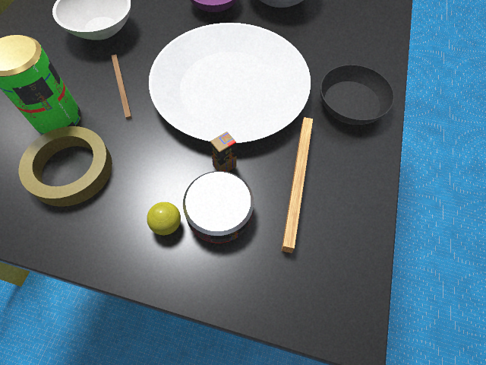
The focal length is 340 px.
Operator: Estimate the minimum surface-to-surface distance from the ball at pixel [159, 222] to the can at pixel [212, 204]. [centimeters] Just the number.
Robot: 0.5
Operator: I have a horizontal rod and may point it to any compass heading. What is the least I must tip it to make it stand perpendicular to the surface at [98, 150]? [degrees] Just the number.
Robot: 90
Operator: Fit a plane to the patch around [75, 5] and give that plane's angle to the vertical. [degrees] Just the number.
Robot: 37
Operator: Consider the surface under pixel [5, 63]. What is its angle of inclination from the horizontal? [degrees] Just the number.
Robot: 0
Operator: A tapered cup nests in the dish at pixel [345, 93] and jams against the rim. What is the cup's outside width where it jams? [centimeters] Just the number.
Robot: 10.4
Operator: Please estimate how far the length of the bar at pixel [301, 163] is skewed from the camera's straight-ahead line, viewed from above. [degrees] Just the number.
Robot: 10
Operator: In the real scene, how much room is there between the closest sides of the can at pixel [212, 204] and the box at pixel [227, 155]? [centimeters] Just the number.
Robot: 0.9
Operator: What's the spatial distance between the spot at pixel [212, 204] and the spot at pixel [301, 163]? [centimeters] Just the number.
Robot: 13.3
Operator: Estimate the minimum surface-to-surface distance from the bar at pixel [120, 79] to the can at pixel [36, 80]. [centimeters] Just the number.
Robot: 6.1
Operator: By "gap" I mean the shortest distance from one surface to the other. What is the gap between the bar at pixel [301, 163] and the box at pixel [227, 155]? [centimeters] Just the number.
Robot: 7.8
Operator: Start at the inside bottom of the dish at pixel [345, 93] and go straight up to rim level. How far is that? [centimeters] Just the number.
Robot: 2.4
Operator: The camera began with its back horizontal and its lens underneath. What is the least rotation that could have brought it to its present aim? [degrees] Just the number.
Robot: 28
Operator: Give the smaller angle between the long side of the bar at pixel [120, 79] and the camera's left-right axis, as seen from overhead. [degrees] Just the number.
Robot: 71
